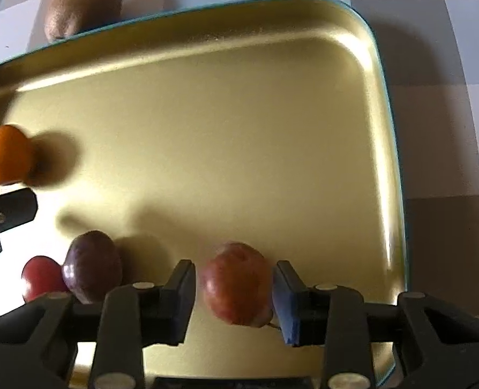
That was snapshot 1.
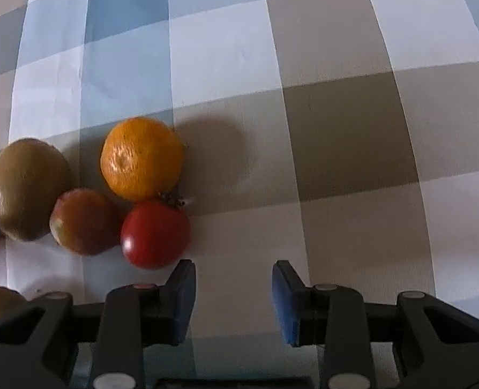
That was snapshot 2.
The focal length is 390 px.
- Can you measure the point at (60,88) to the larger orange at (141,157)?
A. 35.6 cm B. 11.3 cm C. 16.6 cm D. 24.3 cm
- B
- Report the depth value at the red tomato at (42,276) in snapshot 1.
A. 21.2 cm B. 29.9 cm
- A
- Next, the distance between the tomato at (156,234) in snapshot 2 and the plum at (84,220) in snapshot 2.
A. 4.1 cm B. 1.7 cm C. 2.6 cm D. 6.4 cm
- A
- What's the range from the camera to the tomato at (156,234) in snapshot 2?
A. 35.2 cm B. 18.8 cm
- B
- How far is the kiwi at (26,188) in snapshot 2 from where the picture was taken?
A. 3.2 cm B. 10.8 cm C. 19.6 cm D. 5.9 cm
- C
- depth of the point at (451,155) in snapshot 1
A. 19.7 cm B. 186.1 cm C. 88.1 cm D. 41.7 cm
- A
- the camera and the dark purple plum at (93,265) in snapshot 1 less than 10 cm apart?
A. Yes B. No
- B
